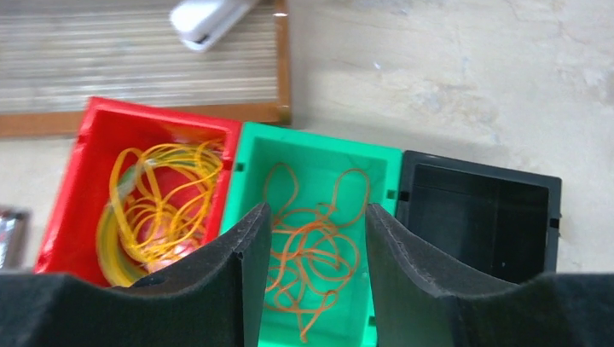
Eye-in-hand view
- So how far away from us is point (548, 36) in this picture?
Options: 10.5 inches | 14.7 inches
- 14.7 inches
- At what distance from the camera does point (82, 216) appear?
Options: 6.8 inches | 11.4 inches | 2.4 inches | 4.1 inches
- 11.4 inches
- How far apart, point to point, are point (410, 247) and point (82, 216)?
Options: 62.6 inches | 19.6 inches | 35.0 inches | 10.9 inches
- 10.9 inches
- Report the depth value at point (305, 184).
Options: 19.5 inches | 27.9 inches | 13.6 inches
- 13.6 inches
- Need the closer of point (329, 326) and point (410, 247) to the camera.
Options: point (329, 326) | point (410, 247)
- point (410, 247)
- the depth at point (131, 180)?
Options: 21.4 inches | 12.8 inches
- 12.8 inches
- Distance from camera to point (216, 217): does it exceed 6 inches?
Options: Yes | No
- Yes
